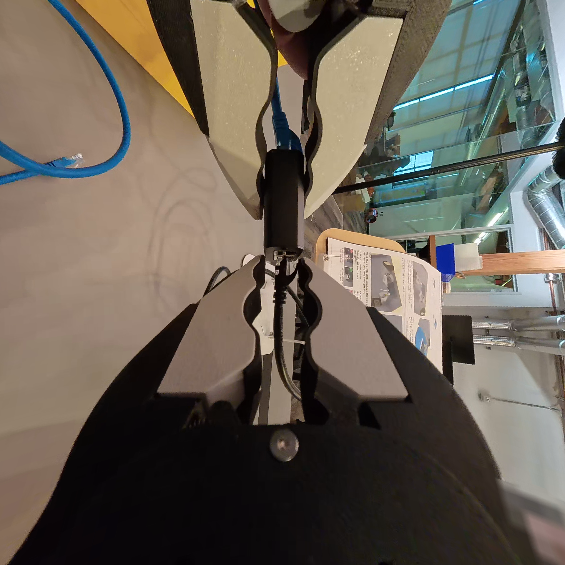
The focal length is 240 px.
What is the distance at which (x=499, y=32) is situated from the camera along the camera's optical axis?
159.39 inches

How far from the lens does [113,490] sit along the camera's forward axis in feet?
0.14

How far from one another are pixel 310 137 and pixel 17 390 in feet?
1.03

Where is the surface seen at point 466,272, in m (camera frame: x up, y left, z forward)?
(0.094, -1.813, 2.338)

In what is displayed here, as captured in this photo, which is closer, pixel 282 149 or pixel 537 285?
pixel 282 149

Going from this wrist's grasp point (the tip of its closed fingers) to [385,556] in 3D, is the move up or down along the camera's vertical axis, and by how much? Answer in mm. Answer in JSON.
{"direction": "down", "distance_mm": 58}

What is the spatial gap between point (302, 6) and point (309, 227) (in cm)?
289.1

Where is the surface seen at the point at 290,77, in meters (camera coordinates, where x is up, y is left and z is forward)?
(0.692, -0.025, 0.799)

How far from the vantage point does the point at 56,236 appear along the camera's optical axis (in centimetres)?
23.7

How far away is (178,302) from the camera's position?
0.36 meters

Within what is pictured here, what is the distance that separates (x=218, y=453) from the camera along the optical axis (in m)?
0.05

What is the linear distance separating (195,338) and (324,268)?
0.40 meters

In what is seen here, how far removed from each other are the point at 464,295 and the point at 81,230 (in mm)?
4252

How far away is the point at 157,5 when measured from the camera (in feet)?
0.25

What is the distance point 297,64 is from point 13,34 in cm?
28.9

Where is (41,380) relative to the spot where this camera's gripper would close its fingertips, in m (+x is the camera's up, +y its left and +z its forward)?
(-0.108, 0.228, 0.072)

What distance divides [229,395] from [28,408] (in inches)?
10.83

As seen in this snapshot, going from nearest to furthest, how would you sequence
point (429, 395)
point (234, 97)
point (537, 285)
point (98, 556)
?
point (98, 556) → point (429, 395) → point (234, 97) → point (537, 285)

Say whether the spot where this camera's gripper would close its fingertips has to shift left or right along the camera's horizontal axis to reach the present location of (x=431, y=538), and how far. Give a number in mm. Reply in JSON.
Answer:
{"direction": "right", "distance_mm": 24}

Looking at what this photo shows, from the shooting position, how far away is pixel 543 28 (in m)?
2.54

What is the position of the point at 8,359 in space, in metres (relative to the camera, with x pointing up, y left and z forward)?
(-0.067, 0.237, 0.206)

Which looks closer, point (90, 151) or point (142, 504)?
point (142, 504)

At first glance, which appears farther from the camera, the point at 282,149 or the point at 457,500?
the point at 282,149

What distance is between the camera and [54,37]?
239mm

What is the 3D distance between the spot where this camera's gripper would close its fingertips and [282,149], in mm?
62

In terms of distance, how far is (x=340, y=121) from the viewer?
0.10 metres

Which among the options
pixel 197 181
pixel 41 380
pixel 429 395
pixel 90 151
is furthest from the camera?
pixel 197 181
